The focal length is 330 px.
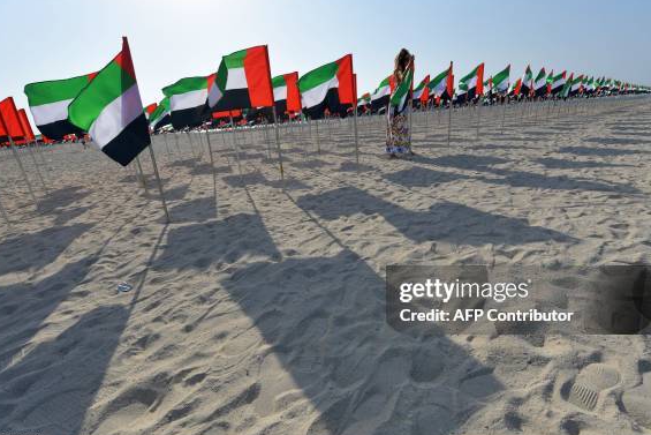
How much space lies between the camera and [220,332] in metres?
3.25

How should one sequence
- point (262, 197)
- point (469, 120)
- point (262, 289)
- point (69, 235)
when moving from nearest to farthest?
point (262, 289)
point (69, 235)
point (262, 197)
point (469, 120)

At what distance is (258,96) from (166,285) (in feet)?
19.1

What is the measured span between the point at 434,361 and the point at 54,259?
20.1ft

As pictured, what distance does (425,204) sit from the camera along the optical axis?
6643 mm

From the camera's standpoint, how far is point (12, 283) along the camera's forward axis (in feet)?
15.5

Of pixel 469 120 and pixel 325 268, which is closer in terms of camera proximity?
pixel 325 268

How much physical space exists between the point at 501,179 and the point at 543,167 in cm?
192

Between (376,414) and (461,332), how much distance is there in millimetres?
1200

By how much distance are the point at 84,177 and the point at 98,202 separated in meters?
7.21

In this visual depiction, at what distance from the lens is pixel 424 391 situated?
2.40 m

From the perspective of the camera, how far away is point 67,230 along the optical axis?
278 inches

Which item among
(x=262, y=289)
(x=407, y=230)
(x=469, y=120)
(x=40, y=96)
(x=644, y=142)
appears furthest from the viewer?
(x=469, y=120)

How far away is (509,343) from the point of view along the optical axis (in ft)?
9.28

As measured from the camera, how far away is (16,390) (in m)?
2.73

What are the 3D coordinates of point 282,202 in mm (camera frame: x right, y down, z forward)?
(-1017, -355, 7902)

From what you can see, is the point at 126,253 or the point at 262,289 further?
the point at 126,253

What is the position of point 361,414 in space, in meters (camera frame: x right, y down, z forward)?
(0.24, 1.34, 2.25)

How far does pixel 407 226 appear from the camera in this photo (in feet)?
18.2

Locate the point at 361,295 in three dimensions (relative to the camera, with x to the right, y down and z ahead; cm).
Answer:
(39, 87, 366)

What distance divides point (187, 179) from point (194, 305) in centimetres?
930

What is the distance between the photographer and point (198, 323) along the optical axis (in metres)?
3.43

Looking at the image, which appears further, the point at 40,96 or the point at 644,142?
the point at 644,142
